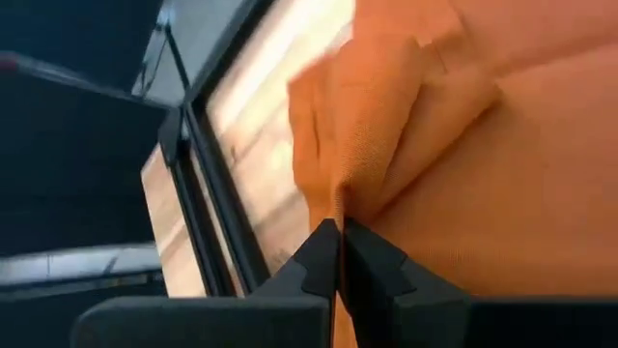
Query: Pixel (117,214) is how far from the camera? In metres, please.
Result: 1.129 m, roughly.
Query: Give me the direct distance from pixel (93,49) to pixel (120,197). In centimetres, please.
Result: I get 161.4 cm.
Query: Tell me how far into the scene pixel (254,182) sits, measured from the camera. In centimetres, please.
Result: Depth: 30.9 cm.
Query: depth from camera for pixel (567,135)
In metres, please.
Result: Approximately 0.147 m.
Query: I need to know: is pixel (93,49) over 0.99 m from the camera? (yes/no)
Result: yes
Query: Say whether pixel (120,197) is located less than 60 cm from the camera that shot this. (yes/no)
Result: no
